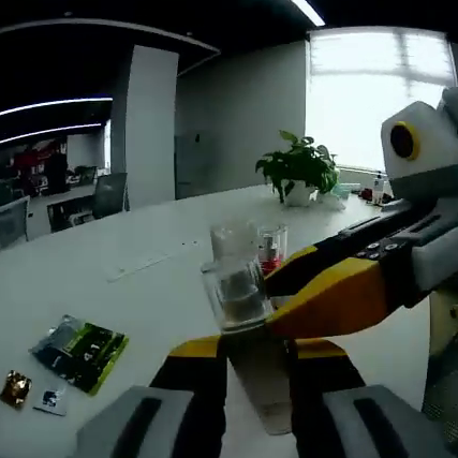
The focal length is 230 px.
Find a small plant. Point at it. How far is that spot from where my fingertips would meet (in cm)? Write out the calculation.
Where the fingertips would meet: pixel (255, 320), depth ≈ 12.4 cm
Small plant: pixel (309, 163), depth ≈ 98.6 cm
Forward = object depth - fingertip depth = 98.6 - 12.4 = 86.2 cm
Right of the fingertips ≈ 22.7 cm
Down from the fingertips ≈ -36.7 cm
Distance = √(forward² + right² + down²) = √(86.2² + 22.7² + (-36.7)²) = 96.4 cm
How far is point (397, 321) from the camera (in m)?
0.305
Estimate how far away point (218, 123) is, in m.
3.029
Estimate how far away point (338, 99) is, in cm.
211.2
